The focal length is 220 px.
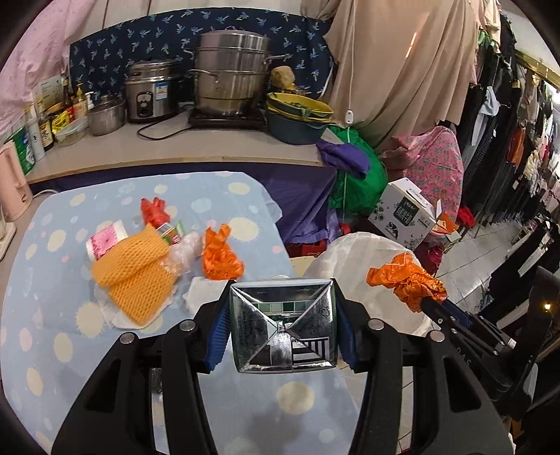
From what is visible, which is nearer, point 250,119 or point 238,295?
point 238,295

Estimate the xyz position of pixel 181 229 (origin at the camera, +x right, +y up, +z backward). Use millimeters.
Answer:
(-181, -3, -366)

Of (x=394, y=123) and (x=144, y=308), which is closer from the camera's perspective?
(x=144, y=308)

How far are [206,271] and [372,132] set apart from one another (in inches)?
46.74

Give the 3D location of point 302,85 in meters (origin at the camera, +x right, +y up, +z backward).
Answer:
(0.102, 0.670, -0.862)

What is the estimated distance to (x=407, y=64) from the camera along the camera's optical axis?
27.97 inches

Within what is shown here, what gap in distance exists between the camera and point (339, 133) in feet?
3.092

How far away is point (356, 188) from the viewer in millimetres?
852

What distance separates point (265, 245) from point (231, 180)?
8.74 inches

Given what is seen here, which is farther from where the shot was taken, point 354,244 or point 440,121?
point 440,121

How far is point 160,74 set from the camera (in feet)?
1.870

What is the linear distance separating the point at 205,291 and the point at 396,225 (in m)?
0.843

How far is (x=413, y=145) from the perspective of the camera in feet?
2.876

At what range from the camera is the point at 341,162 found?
636mm

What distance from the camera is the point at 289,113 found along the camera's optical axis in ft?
1.980

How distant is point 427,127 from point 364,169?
0.720m

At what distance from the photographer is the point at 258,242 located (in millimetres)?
409
